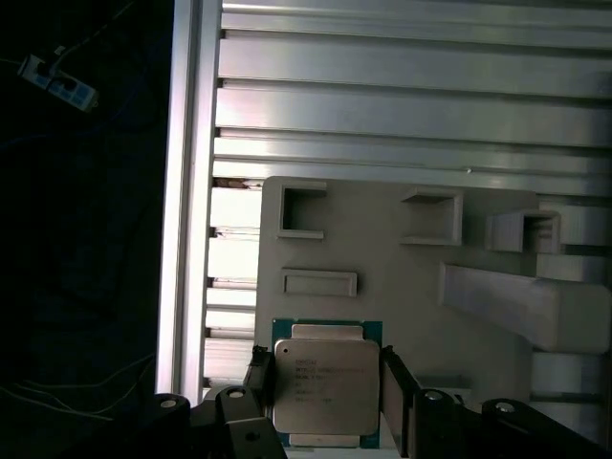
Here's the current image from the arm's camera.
How much depth separates the cpu at [325, 383] from the power strip at [56, 80]? A rough figure will do. Reply in plain English. The power strip at [56, 80] sits 39 inches further back.
What's the camera-distance offset of the counter at [412, 95] beyond pixel [255, 403]? A rough figure will do. Reply in plain English. 8 inches, approximately.
What depth does the camera see the grey fixture plate at [374, 249] at? A rough figure will do. Reply in plain English. The camera is 12 inches from the grey fixture plate at [374, 249].
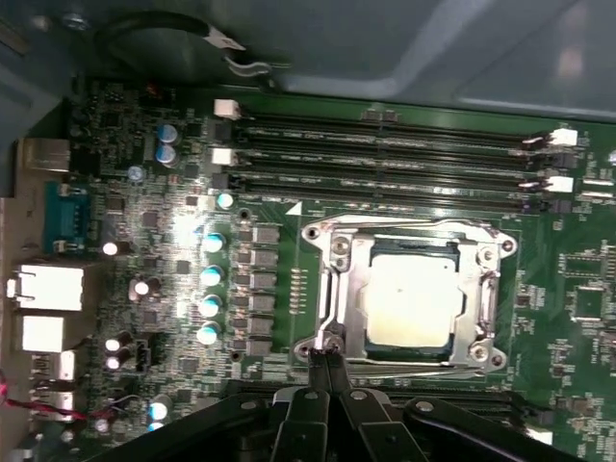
How much depth separates pixel [579, 31] from pixel [485, 218]? A rough figure will do. Reply in plain English. Pixel [485, 218] sits 3 inches further back.
What depth does the camera see the cpu at [409, 300] at? A rough figure will do. Reply in plain English. The camera is 7 inches from the cpu at [409, 300].
